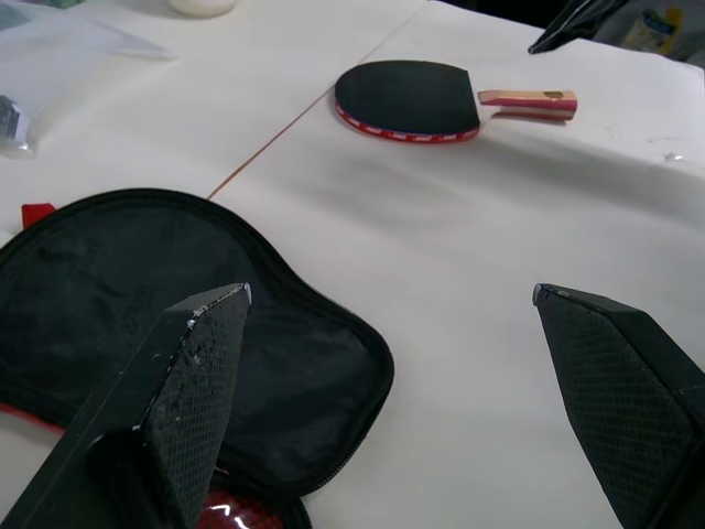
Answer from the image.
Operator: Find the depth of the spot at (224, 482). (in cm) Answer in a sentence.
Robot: The camera is 20.5 cm from the spot at (224, 482).
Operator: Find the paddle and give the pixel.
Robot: (408, 100)
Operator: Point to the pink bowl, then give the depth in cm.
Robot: This photo doesn't show any pink bowl.
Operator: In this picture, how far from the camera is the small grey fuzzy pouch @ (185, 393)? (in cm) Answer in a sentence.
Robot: I can't spot any small grey fuzzy pouch.
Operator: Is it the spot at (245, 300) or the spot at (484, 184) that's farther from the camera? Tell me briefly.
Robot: The spot at (484, 184), I'd say.
